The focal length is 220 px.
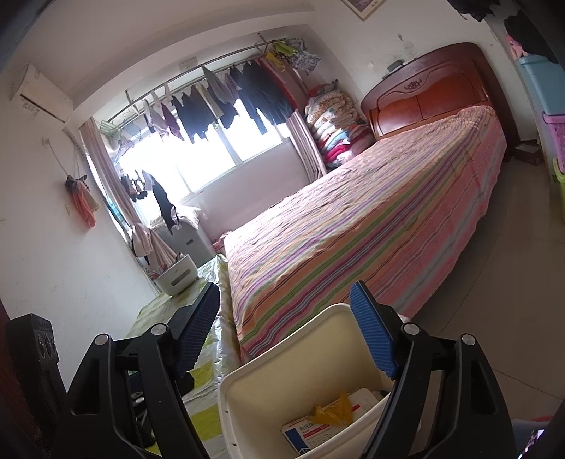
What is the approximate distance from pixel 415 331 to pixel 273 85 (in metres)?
2.81

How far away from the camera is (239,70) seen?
2.15 metres

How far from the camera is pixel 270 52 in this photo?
6.903ft

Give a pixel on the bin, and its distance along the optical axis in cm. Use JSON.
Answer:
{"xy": [294, 376], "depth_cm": 25.1}

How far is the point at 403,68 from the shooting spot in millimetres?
1354

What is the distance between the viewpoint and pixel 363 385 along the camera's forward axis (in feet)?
0.89

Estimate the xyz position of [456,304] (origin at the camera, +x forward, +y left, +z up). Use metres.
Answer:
(0.531, -0.581, -0.245)

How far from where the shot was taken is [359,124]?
2.31 meters

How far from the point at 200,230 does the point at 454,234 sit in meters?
2.35

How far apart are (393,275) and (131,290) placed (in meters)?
1.60

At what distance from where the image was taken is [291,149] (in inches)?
117.45

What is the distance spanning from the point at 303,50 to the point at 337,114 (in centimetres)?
96.1

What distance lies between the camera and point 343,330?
0.884 ft

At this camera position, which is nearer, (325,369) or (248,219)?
(325,369)

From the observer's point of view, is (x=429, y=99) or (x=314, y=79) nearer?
(x=429, y=99)

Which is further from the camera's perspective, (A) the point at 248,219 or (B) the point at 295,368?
(A) the point at 248,219

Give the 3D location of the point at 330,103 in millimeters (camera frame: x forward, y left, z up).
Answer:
(2273, -555, 1543)

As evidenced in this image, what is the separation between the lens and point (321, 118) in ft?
8.02
